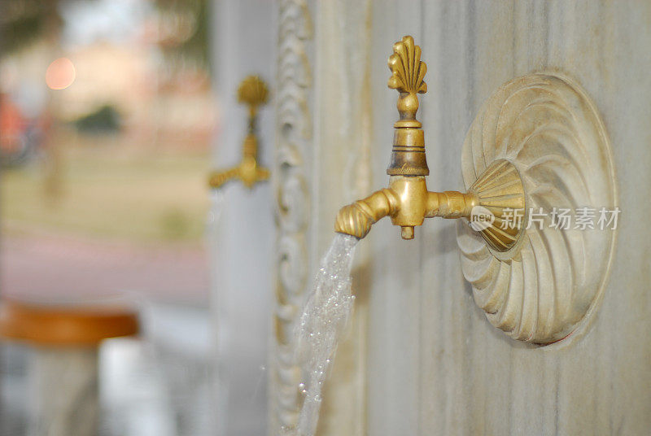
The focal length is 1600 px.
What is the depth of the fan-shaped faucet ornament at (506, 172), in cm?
98.7
